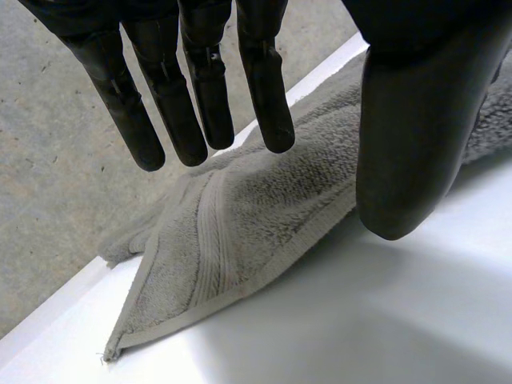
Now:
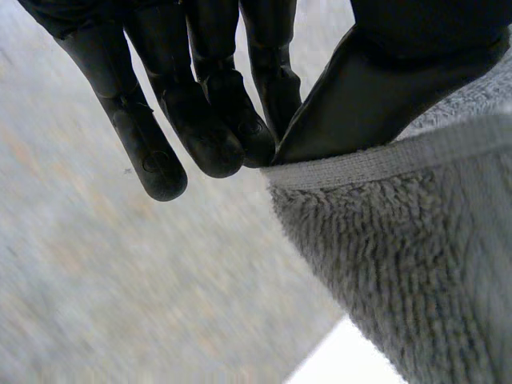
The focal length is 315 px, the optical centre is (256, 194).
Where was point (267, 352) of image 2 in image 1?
[101, 200]
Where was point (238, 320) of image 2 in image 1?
[61, 163]
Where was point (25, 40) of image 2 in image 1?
out of view
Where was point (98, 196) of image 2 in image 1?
out of view
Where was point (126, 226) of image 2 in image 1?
out of view
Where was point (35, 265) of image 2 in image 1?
out of view
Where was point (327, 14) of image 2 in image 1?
out of view
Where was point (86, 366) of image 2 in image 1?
out of view
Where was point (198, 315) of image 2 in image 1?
[3, 154]
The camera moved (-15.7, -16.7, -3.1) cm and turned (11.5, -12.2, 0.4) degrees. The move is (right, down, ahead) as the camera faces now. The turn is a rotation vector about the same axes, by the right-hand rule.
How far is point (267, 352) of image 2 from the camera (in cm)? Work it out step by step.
In image 1: (101, 200)
Lens distortion: small
Without the rotation = (101, 200) rotated by (-11.5, 12.2, -0.4) degrees = (175, 262)
Disparity in x = 175 − 267 = -92 px
Pixels from centre = 175 − 256 = -81 px
Depth = (focal length × move right − pixels from centre × move ahead) ÷ disparity = (315 × (-15.7) − (-81) × (-3.1)) ÷ (-92) = (-4945.5 − 251.1) ÷ (-92) = -5196.6 ÷ (-92) = 56.5 cm
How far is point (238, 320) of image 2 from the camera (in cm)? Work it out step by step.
In image 1: (61, 163)
Lens distortion: small
Without the rotation = (61, 163) rotated by (-11.5, 12.2, -0.4) degrees = (144, 228)
Disparity in x = 144 − 238 = -94 px
Pixels from centre = 144 − 256 = -112 px
Depth = (focal length × move right − pixels from centre × move ahead) ÷ disparity = (315 × (-15.7) − (-112) × (-3.1)) ÷ (-94) = (-4945.5 − 347.2) ÷ (-94) = -5292.7 ÷ (-94) = 56.3 cm
